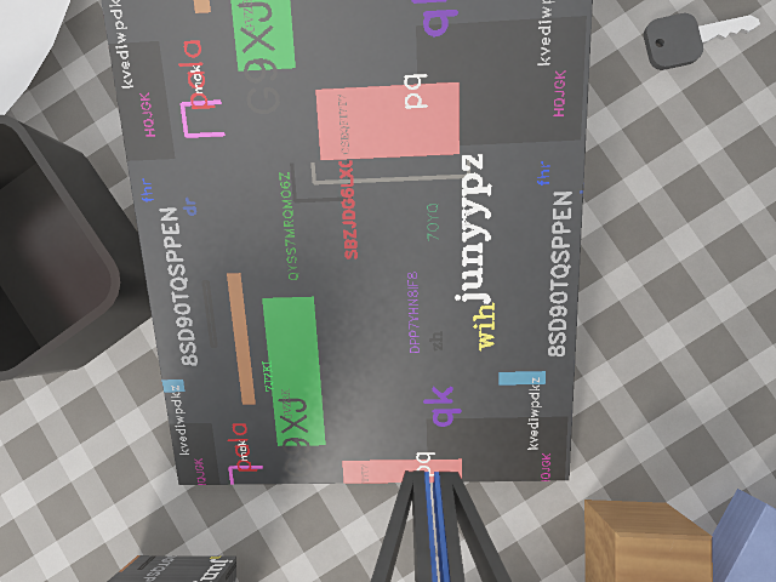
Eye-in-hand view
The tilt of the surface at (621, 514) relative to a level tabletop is 90°.
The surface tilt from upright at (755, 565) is 90°.
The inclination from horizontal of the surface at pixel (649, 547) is 0°.
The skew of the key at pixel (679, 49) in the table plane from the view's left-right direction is 11°.
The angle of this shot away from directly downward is 4°.
